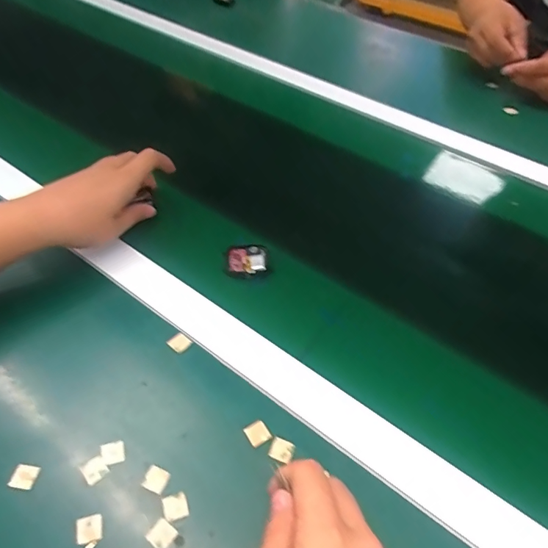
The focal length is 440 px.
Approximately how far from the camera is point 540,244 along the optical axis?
91.7cm

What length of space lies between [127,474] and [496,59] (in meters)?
0.770

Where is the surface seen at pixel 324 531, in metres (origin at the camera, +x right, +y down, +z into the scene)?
(0.026, 0.131, 0.226)

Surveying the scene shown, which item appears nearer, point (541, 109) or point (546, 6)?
point (541, 109)

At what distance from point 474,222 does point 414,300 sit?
0.207 metres

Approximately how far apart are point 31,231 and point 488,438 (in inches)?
20.12

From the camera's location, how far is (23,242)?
0.402 metres

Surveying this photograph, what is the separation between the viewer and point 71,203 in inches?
16.04

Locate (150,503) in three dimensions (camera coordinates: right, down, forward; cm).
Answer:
(-8.6, 15.9, 30.6)

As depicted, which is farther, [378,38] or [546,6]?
[378,38]

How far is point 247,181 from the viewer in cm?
65.3

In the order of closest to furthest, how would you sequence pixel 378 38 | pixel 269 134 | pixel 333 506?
pixel 333 506 < pixel 269 134 < pixel 378 38

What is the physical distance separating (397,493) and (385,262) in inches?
26.43

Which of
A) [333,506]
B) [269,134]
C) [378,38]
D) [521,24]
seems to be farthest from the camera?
[378,38]

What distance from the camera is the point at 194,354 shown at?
387 millimetres

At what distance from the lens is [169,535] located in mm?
295

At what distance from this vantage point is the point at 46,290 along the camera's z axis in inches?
16.50

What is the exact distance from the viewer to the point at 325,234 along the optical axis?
2.791 ft

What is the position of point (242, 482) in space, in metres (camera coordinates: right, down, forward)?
(-0.022, 0.149, 0.316)

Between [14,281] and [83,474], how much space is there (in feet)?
0.636

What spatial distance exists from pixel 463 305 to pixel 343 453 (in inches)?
30.00

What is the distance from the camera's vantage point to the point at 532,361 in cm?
97.1

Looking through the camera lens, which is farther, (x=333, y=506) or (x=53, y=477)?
(x=53, y=477)
